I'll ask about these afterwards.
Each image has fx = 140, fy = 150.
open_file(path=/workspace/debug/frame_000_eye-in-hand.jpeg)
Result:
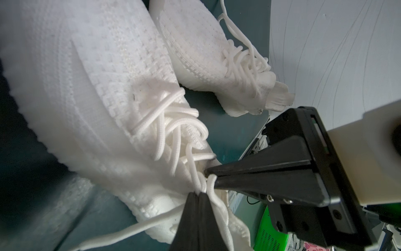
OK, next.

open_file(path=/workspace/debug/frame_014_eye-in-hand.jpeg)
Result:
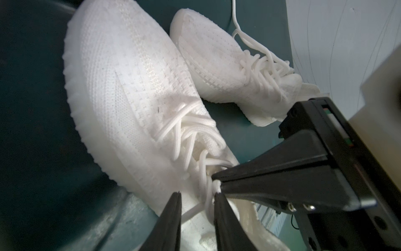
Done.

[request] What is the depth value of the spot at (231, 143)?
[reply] 227mm.
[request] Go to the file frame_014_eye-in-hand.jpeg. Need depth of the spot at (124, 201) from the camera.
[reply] 118mm.
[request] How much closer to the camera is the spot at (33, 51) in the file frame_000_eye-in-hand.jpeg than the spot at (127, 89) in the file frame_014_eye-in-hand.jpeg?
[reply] 30mm.
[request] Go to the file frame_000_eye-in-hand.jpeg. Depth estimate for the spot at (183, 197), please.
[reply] 100mm.
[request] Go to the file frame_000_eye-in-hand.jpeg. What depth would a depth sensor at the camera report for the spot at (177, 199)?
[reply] 103mm.
